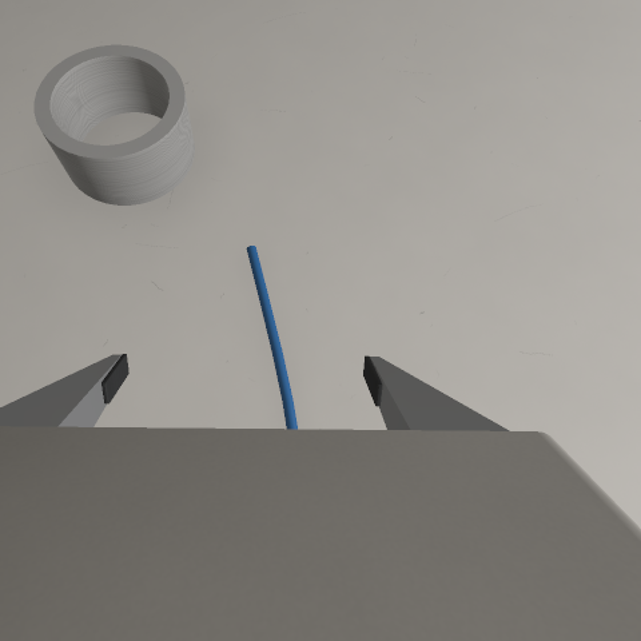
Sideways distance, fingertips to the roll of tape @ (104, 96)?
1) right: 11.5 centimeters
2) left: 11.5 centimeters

2) left: 11.5 centimeters

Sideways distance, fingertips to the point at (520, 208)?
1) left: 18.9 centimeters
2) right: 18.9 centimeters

2) right: 18.9 centimeters

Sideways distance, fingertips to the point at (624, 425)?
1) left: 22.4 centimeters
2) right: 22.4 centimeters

2) right: 22.4 centimeters

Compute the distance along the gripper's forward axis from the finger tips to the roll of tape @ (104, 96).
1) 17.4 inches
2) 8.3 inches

2) 8.3 inches

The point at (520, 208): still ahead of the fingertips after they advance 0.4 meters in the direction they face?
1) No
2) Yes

1) No

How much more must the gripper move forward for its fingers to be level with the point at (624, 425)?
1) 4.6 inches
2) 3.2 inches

2) 3.2 inches

